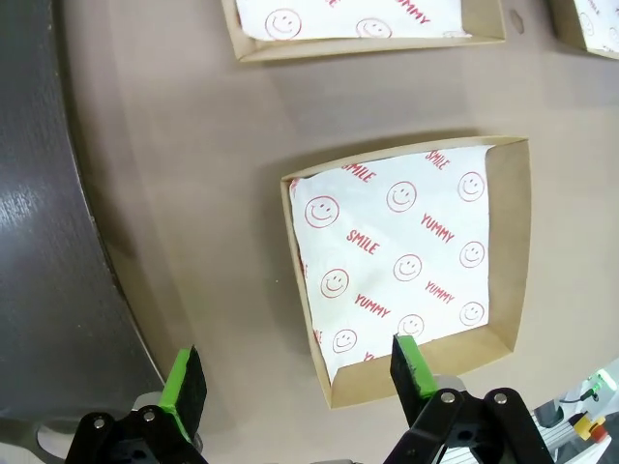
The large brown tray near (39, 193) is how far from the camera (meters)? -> 0.161 m
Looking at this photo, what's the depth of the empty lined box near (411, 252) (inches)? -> 7.9 in
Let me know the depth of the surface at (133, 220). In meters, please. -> 0.178 m
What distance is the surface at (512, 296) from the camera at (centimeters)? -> 19.6 cm
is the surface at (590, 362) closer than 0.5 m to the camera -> Yep
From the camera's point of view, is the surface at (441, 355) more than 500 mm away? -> Nope
